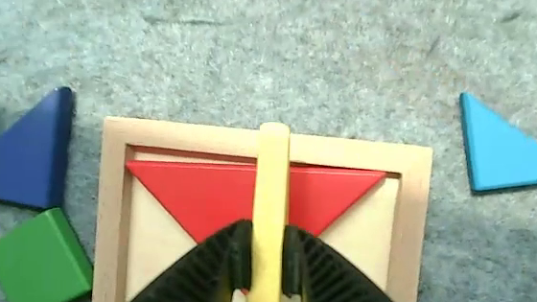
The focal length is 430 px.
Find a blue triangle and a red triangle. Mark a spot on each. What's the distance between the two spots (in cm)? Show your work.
Blue triangle: pixel (505, 158), depth ≈ 14.7 cm
Red triangle: pixel (204, 196), depth ≈ 16.0 cm
Offset in the image plane ≈ 10.6 cm
Depth offset = 16.0 - 14.7 = 1.3 cm
Distance = √(offset in the image plane² + depth offset²) = √(10.6² + 1.3²) = 10.7 cm
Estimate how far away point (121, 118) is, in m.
0.164
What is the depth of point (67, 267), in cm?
16.8
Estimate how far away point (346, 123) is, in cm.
16.2
